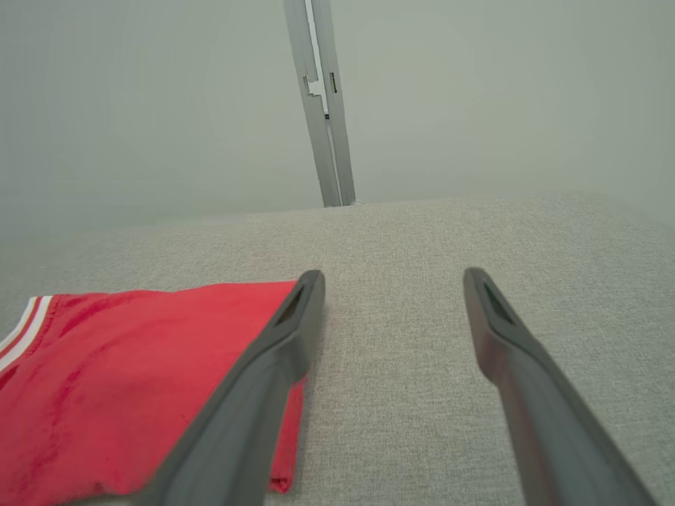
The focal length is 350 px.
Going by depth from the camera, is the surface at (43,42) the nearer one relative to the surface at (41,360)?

No

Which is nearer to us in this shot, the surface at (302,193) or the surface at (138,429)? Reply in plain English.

It looks like the surface at (138,429) is nearer.

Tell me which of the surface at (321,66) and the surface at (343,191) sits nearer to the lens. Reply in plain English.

I'd say the surface at (321,66).

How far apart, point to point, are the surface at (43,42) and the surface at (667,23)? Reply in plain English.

Around 113.4 centimeters.

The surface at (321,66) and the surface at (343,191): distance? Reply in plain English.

Around 25.1 centimeters, point to point.

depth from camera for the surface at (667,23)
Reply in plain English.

Approximately 51.3 centimeters.

